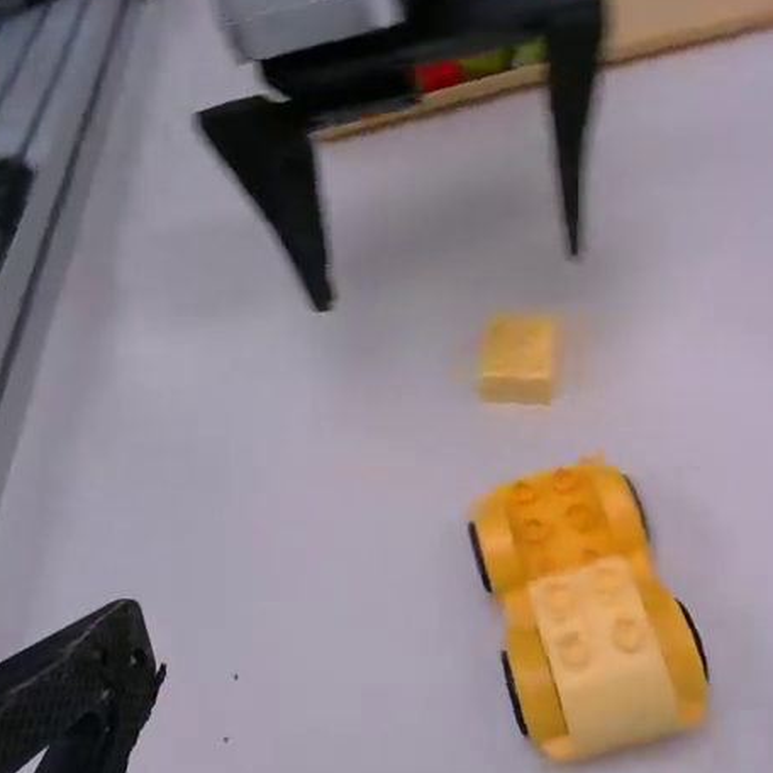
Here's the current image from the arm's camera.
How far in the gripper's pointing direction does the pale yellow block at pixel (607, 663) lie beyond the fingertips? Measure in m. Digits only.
0.067
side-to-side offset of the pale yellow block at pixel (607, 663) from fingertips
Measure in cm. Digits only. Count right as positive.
3.8
